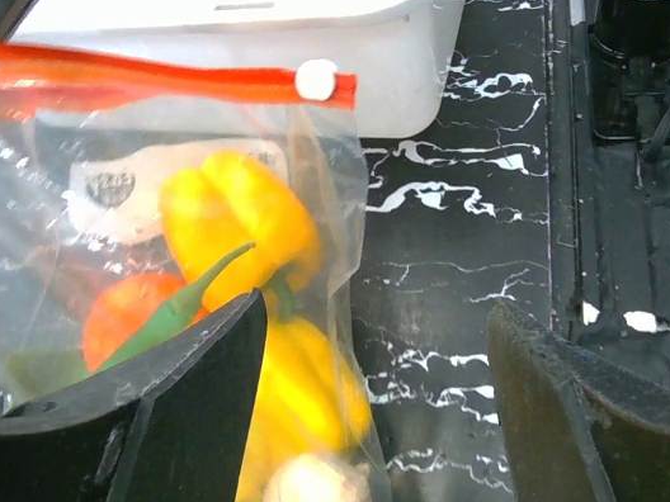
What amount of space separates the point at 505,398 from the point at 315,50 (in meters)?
0.258

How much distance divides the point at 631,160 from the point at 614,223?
52 mm

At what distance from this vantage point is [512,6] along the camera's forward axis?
0.453 meters

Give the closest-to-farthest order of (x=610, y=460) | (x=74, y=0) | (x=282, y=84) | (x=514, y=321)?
1. (x=610, y=460)
2. (x=514, y=321)
3. (x=282, y=84)
4. (x=74, y=0)

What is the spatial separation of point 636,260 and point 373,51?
0.666 ft

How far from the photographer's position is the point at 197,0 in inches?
12.49

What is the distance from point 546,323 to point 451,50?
226 mm

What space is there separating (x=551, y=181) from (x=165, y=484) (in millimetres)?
335

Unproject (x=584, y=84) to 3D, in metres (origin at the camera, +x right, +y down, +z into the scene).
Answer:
(0.188, -0.126, 0.395)

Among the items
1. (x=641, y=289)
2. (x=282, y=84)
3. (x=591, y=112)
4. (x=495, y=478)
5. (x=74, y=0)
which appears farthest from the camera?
(x=591, y=112)

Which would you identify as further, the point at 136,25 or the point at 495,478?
the point at 136,25

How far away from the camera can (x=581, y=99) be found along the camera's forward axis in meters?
0.389

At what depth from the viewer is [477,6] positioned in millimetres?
464

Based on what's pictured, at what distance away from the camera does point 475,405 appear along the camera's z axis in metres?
0.305

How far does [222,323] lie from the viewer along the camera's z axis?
0.124 metres

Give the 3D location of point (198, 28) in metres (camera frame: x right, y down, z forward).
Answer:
(-0.075, -0.124, 0.309)

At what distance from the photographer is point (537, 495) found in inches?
3.87

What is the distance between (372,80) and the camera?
0.344 m

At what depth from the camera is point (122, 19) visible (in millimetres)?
327

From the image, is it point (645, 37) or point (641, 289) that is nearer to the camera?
point (641, 289)

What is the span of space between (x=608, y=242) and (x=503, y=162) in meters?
0.092

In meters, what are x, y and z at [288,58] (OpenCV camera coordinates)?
(-0.027, -0.117, 0.336)

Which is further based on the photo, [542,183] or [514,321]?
[542,183]
